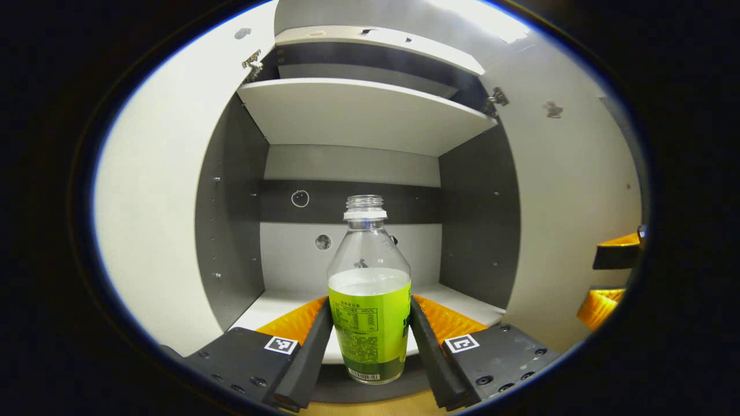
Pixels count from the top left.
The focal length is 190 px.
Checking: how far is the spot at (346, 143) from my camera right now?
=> Roughly 17.5 inches.
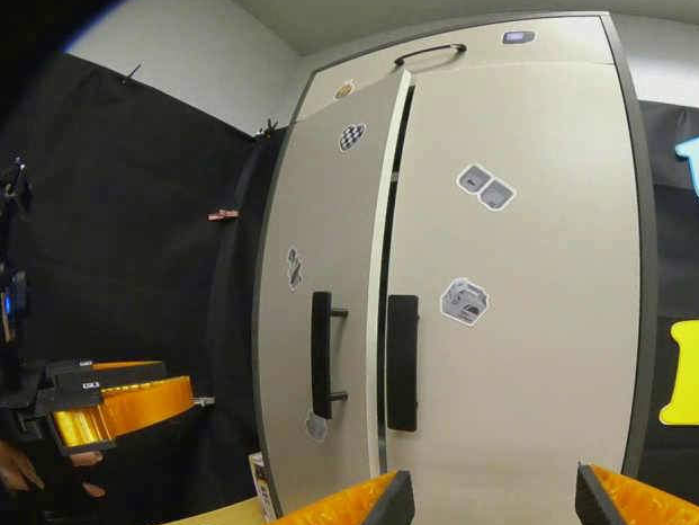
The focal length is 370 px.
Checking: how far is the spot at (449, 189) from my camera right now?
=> Roughly 13.4 inches.
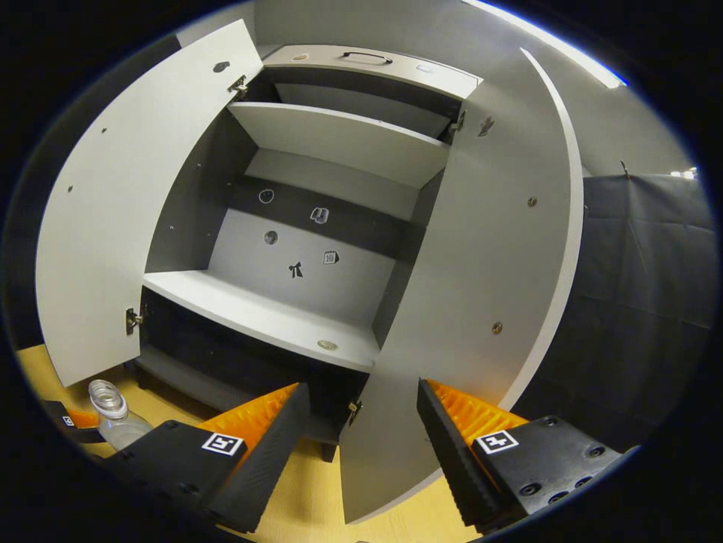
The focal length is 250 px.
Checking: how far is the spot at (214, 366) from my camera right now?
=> Roughly 17.9 inches.
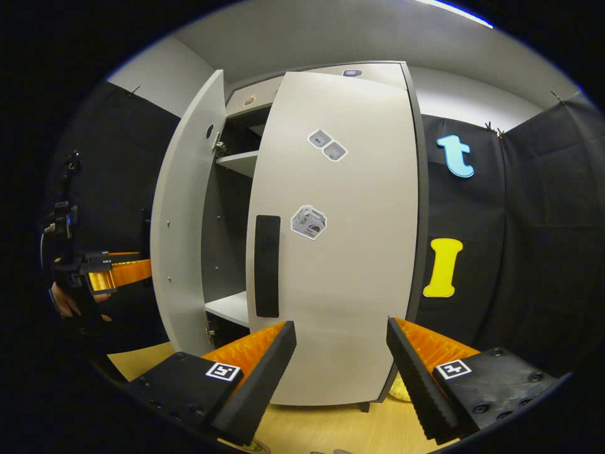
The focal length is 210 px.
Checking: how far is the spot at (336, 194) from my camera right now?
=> Roughly 11.4 inches.
